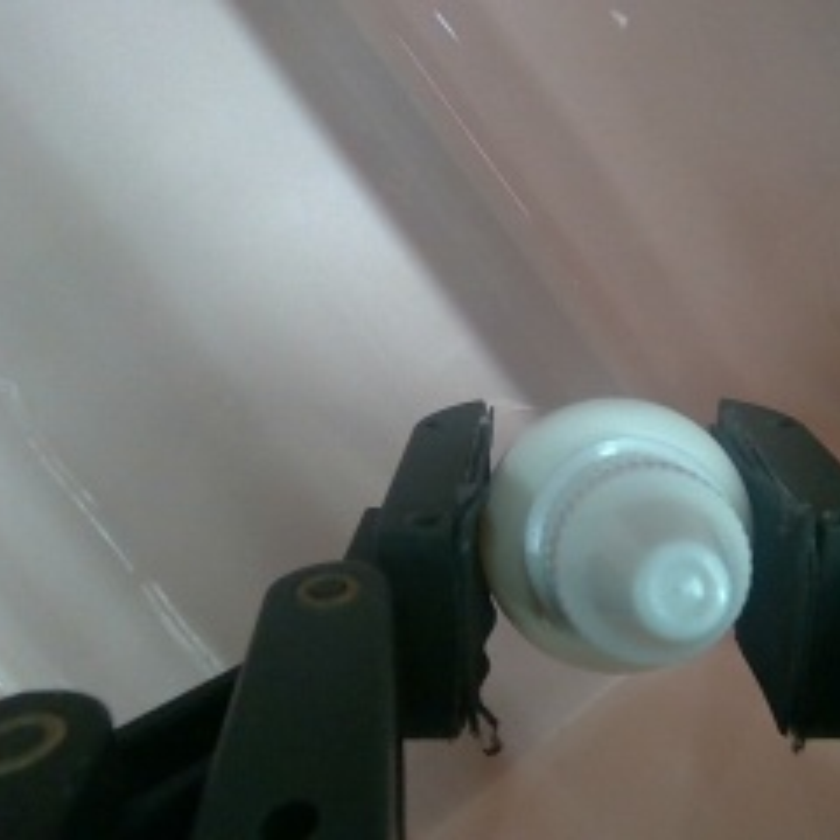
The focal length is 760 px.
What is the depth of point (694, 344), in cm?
16.7
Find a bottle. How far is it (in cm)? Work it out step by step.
Pixel: (621, 533)
Endpoints: (616, 400), (616, 673)
Apparent size = 673 − 400 = 273 px
Actual size ≈ 3.0 cm
Distance = focal length × actual size ÷ apparent size = 760 × 3.0 ÷ 273 = 8.4 cm
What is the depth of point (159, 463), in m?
0.160
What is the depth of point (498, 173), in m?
0.168
